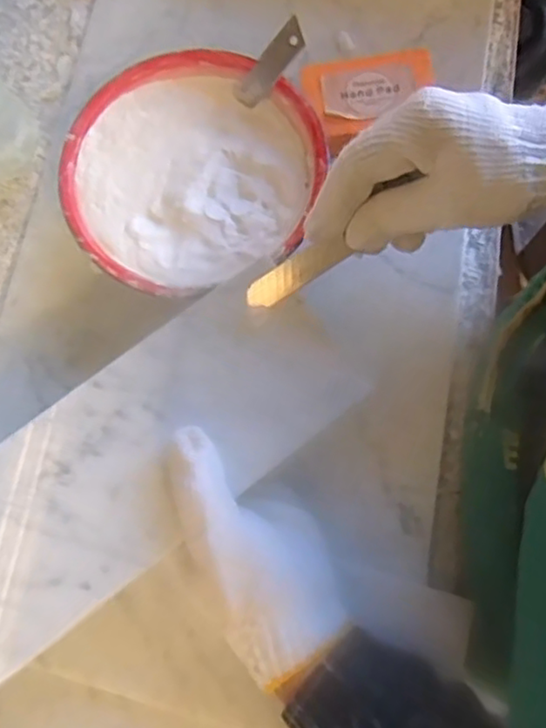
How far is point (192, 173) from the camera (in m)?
0.417
